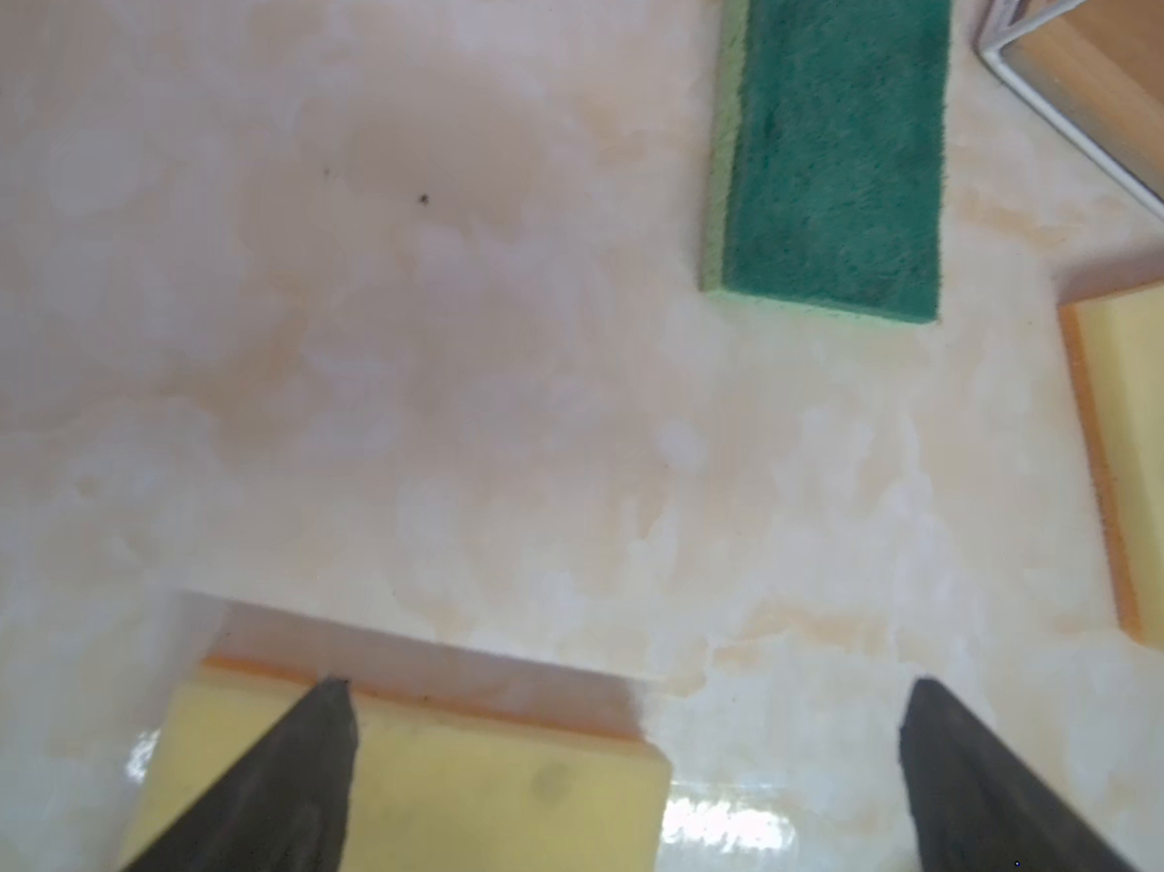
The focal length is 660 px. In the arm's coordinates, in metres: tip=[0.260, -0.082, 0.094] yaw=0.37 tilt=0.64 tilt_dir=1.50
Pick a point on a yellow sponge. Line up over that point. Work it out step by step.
Yellow sponge: pixel (1160, 343)
Going straight down, the gripper lands at: (514, 578)
Offset right in the picture ≈ 0.215 m
Offset up in the picture ≈ 0.064 m
Picture right, in the arm's axes = (cos(yaw), sin(yaw)) = (cos(0.37), sin(0.37)) = (0.932, 0.362)
Picture up, in the arm's axes = (-sin(yaw), cos(yaw)) = (-0.362, 0.932)
Move = offset right × picture right + offset up × picture up = 0.215 × (0.932, 0.362) + 0.064 × (-0.362, 0.932) = (0.177, 0.137) m
Target = tip + move = (0.260, -0.082) + (0.177, 0.137) = (0.437, 0.055) m
Distance to move = √(0.177² + 0.137²) = 0.224 m
Lined up before moving (within 0.02 m)? 0.224 ≥ 0.02, so no
